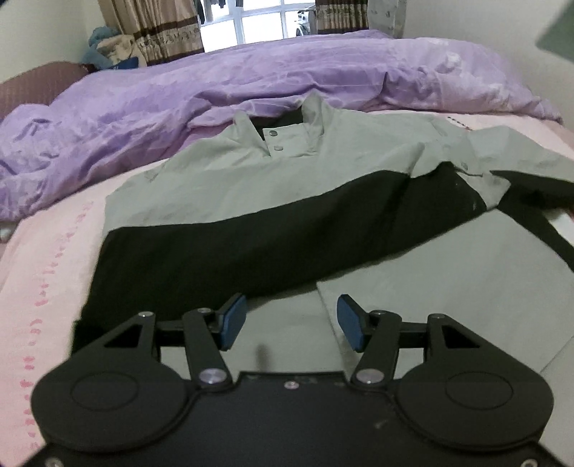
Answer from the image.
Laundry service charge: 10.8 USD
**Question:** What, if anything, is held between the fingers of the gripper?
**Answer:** Nothing appears to be held.

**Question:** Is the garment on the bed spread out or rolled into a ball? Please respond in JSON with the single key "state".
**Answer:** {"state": "spread out"}

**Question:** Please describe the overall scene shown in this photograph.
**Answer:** The photograph shows a garment in pale grey-green and black spread out on a bed with pink bedding. A rumpled purple cover lies across the far side of the bed, and a window with patterned curtains is in the background. Black gripper parts are visible along the bottom edge.

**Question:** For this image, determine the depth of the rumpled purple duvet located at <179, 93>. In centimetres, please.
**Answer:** 52.2 centimetres

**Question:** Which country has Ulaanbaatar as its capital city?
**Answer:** Ulaanbaatar is the capital city of Mongolia.

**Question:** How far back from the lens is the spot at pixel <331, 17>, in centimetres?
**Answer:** 173.6 centimetres

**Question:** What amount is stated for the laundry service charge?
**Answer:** The stated laundry service charge is 10.8 USD.

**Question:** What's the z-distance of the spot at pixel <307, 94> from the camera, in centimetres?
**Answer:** 44.1 centimetres

